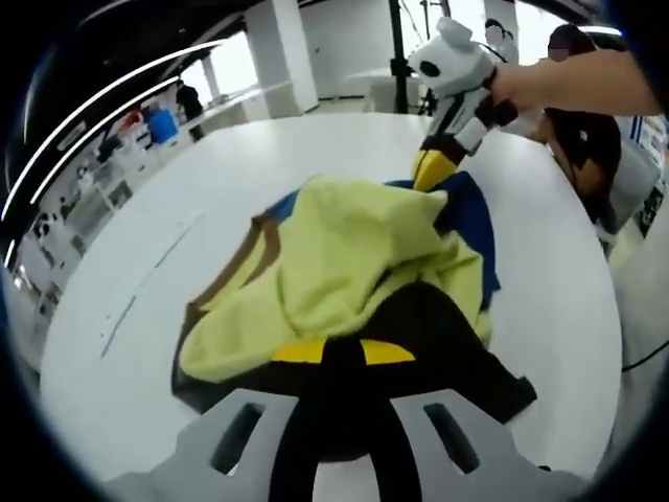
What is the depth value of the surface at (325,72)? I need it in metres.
3.39 m
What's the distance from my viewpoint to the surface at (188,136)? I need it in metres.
1.60 m
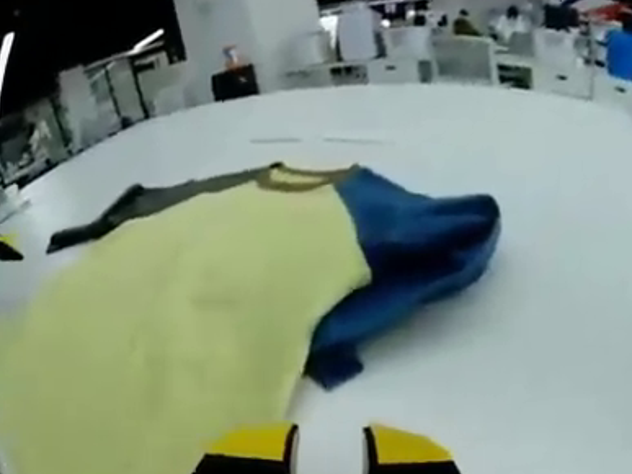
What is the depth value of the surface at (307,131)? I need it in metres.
0.57 m
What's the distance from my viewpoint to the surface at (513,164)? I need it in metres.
0.33 m
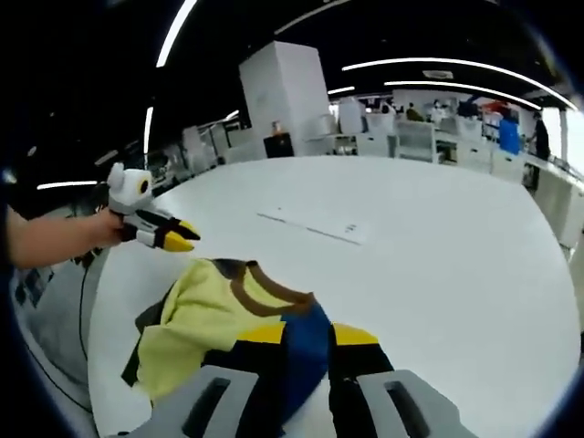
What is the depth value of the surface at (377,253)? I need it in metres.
0.26 m
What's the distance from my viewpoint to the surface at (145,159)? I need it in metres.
3.55 m
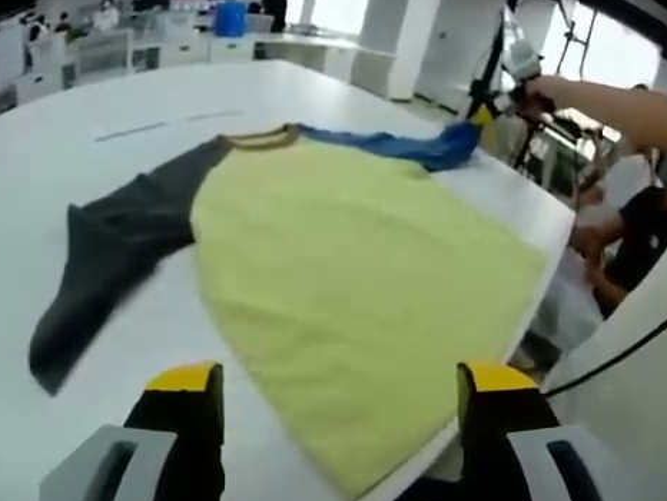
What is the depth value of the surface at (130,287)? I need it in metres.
0.20 m
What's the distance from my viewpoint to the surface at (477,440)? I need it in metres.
0.07 m
